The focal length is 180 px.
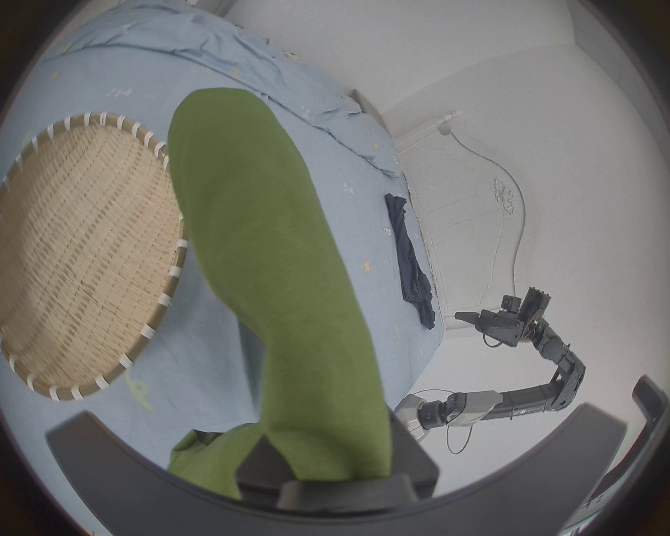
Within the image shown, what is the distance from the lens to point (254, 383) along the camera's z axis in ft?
0.678

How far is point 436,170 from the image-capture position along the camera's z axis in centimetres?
101.7

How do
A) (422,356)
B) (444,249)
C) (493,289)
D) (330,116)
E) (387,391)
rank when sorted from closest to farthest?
(387,391), (330,116), (422,356), (493,289), (444,249)

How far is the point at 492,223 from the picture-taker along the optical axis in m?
0.799

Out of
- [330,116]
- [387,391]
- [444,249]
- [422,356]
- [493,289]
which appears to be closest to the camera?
[387,391]

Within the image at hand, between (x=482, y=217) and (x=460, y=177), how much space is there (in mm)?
294

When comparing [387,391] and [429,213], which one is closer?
[387,391]

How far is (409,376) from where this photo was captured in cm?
53.0

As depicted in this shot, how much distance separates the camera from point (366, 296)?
45.1cm

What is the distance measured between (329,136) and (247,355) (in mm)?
660

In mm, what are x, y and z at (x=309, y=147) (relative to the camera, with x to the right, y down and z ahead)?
(-69, -329, 435)

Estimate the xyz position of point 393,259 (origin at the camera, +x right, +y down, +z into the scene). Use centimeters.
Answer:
(21.1, -3.1, 63.5)

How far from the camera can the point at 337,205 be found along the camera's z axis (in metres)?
0.461

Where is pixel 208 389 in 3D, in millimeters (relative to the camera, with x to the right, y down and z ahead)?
(-153, 147, 165)

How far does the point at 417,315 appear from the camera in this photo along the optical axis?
691 millimetres

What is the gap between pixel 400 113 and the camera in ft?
4.151

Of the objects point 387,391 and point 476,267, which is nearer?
point 387,391

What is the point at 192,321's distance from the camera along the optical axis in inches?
6.93

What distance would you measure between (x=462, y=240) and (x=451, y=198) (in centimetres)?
27.7

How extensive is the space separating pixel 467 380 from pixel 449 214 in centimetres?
102.4

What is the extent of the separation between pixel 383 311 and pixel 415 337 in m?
0.255

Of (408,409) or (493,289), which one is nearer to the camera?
(408,409)

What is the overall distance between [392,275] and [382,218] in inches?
8.74
